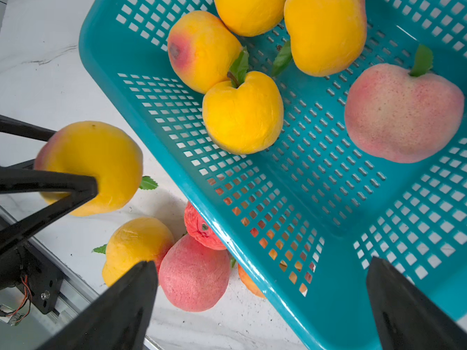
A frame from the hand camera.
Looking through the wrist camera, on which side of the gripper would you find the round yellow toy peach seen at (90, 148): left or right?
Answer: left
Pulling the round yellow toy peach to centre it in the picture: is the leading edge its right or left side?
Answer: right
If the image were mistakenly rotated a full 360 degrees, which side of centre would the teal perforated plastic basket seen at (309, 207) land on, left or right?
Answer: right
